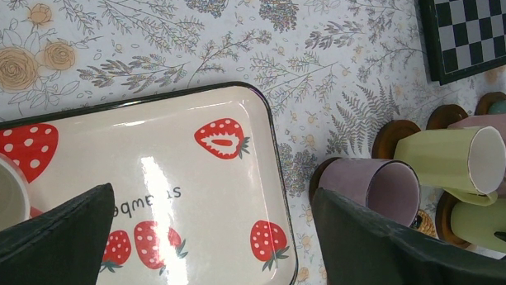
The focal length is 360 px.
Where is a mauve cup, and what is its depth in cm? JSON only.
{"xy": [390, 195], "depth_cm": 43.4}
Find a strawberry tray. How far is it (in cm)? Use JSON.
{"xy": [198, 268], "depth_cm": 39.3}
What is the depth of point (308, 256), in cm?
46.4
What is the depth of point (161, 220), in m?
0.374
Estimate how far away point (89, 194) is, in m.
0.128
